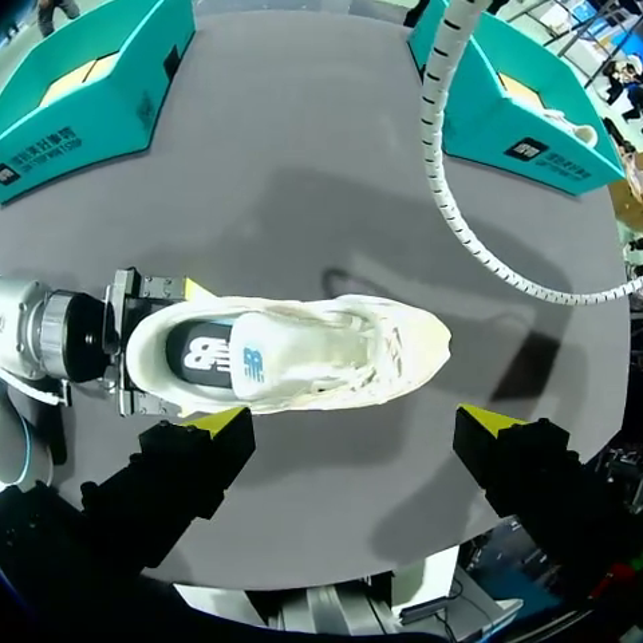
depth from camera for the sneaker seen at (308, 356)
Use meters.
Somewhere near 0.208 m.
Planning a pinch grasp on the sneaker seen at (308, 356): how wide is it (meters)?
Best guess: 0.081 m.
